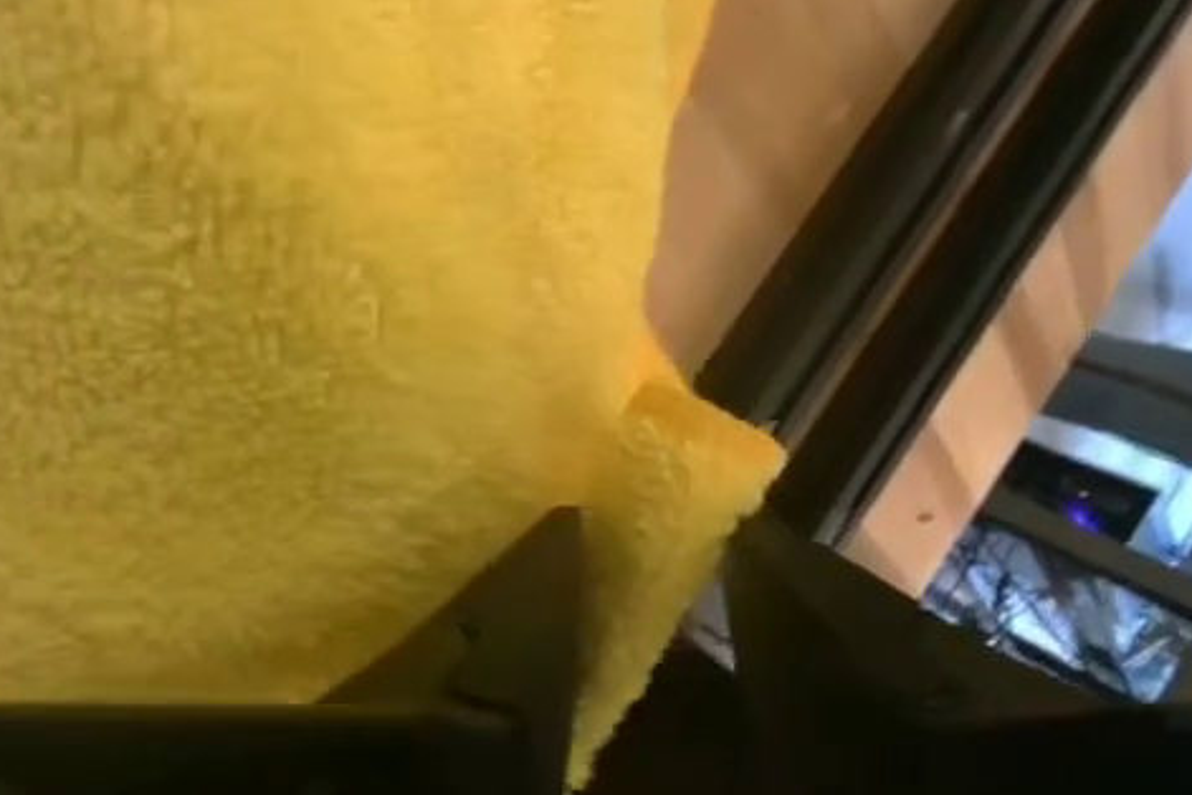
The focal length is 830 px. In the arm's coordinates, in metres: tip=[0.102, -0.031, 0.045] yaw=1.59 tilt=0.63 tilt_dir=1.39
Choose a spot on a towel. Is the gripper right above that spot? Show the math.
Towel: at (674, 492)
Going straight down, the gripper lands at: (654, 535)
Offset right in the image ≈ 0.000 m
Offset up in the image ≈ 0.008 m
Image right, in the arm's axes = (cos(yaw), sin(yaw)) = (cos(1.59), sin(1.59)) = (-0.019, 1.000)
Image up, in the arm's axes = (-sin(yaw), cos(yaw)) = (-1.000, -0.019)
Move = offset right × image right + offset up × image up = 0.000 × (-0.019, 1.000) + 0.008 × (-1.000, -0.019) = (-0.008, 0.000) m
Target = tip + move = (0.102, -0.031) + (-0.008, 0.000) = (0.094, -0.031) m
Length of the move = √((-0.008)² + 0.000²) = 0.008 m
Lined up (within 0.02 m)? 0.008 < 0.02, so yes
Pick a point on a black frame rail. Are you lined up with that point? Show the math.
Black frame rail: at (902, 267)
Going straight down, the gripper lands at: (654, 535)
Offset right in the image ≈ 0.131 m
Offset up in the image ≈ -0.003 m
Image right, in the arm's axes = (cos(yaw), sin(yaw)) = (cos(1.59), sin(1.59)) = (-0.019, 1.000)
Image up, in the arm's axes = (-sin(yaw), cos(yaw)) = (-1.000, -0.019)
Move = offset right × image right + offset up × image up = 0.131 × (-0.019, 1.000) + (-0.003) × (-1.000, -0.019) = (0.001, 0.131) m
Target = tip + move = (0.102, -0.031) + (0.001, 0.131) = (0.103, 0.100) m
Length of the move = √(0.001² + 0.131²) = 0.131 m
Lined up (within 0.02 m)? 0.131 ≥ 0.02, so no
